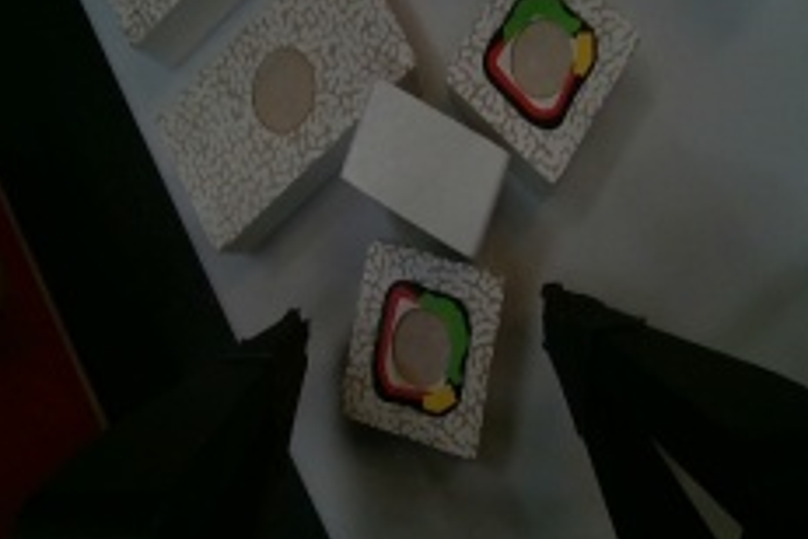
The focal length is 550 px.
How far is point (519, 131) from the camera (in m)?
0.15
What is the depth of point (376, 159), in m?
0.14
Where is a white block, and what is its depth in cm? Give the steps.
Position in the image: (417, 162)
Edge pixels: (359, 127), (491, 206)
Size in the image = sqrt((491 - 359)**2 + (206 - 127)**2) = 154 px
Real size ~ 3.7 cm
Depth = focal length * real size / size in the image = 550 * 3.7 / 154 = 13.2 cm
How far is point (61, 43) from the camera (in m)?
0.19
